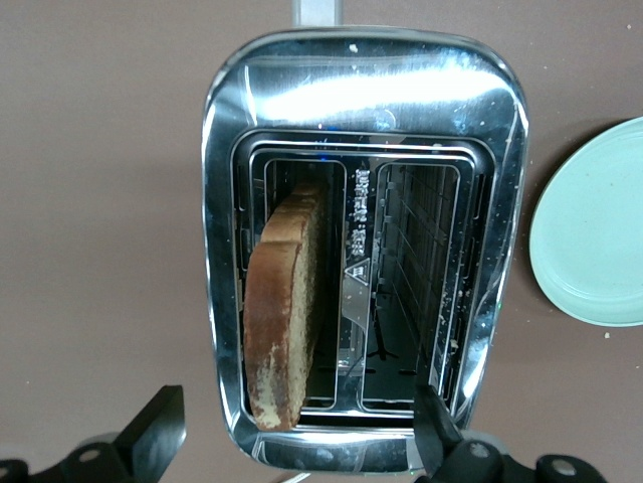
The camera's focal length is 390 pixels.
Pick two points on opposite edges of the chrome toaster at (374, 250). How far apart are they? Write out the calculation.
Real size ~ 14.9 cm
Opposite edges: (205, 244), (511, 255)
Apparent size = sqrt((511 - 205)**2 + (255 - 244)**2) = 306 px
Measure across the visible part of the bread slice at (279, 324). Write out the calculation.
Real size ~ 12.3 cm
Opposite edges: (269, 429), (293, 191)
Apparent size = sqrt((293 - 269)**2 + (429 - 191)**2) = 239 px
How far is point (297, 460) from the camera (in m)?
0.234
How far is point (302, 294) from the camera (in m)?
0.177
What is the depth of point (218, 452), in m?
0.474
